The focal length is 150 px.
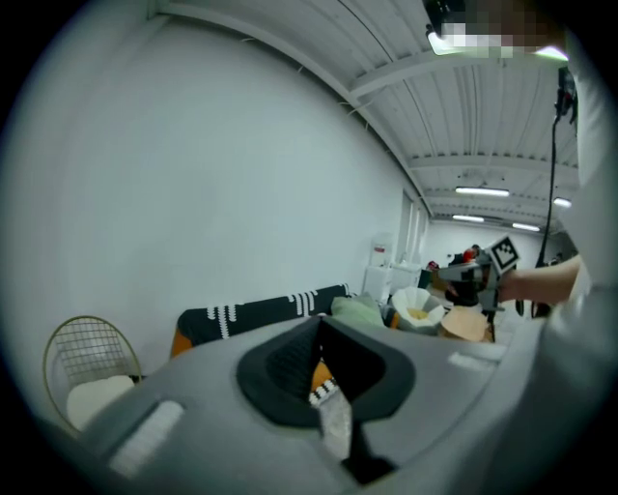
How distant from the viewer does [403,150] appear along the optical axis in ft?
6.934

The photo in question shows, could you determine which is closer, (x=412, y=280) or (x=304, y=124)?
(x=304, y=124)

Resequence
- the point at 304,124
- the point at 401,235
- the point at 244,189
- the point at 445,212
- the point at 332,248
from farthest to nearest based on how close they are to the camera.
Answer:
the point at 445,212 → the point at 401,235 → the point at 332,248 → the point at 304,124 → the point at 244,189

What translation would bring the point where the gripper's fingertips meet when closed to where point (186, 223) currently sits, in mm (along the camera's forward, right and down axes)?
(596, -773, -191)

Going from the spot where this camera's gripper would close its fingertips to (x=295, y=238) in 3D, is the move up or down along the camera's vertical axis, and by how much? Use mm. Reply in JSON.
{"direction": "up", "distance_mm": 125}

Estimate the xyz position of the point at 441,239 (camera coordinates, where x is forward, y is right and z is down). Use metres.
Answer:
(4.405, 4.749, -0.277)

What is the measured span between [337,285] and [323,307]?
0.336m

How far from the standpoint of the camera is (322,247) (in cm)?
144.8

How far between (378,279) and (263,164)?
6.226 feet

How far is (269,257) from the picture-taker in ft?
3.635

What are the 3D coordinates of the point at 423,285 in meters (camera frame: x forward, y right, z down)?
(3.186, 2.821, 1.010)

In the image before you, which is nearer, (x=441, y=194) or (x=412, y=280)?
(x=412, y=280)

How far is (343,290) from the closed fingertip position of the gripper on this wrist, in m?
1.709

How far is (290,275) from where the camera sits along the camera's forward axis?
125.3 centimetres

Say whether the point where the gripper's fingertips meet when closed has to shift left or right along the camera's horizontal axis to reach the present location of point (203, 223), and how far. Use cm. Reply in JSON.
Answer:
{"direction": "left", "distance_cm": 69.8}

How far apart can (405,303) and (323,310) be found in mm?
1601

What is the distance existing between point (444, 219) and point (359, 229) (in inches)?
197.14

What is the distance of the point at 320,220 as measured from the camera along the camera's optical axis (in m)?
1.380

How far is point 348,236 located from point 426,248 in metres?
5.002

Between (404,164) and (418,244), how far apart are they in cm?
293.2

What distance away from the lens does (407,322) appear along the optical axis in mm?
1648

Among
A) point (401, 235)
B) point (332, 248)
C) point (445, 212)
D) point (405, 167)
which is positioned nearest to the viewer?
point (332, 248)

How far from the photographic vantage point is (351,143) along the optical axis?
151.5 centimetres

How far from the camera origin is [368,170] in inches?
70.52

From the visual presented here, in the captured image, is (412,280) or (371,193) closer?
(371,193)

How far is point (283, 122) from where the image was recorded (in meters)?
0.968

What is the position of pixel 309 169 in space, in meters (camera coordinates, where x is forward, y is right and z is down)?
(1.211, -0.042, -0.689)
